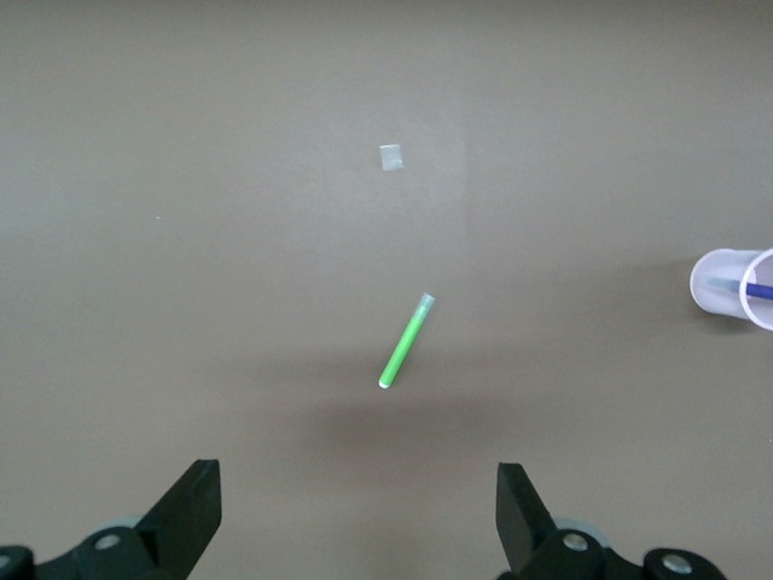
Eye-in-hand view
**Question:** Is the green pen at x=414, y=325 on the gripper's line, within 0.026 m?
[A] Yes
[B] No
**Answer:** [B] No

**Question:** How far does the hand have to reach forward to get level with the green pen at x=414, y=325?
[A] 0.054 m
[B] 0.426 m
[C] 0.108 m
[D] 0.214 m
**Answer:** [B] 0.426 m

